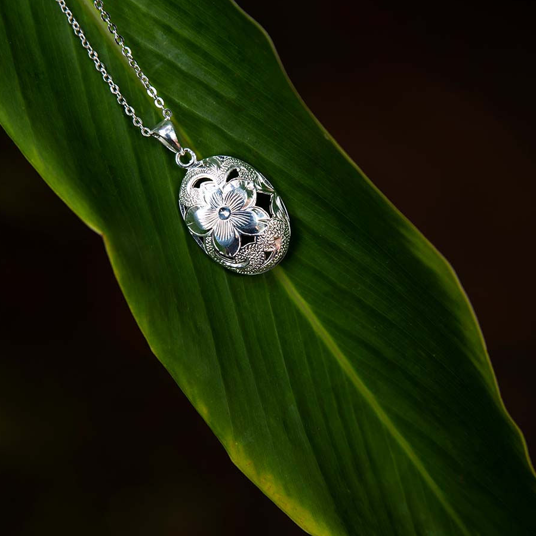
What's the depth to the flower motif? Roughly is fine. Tell me briefly.
I'd say 6 inches.
Report the depth value at the flower petal at <250, 221>. Roughly is fine. Tell me briefly.
Close to 6 inches.
Tell me the distance from the viewpoint to the silver pendant at <230, 209>. Roughly is fine. Tell me briefly.
Depth: 6 inches.
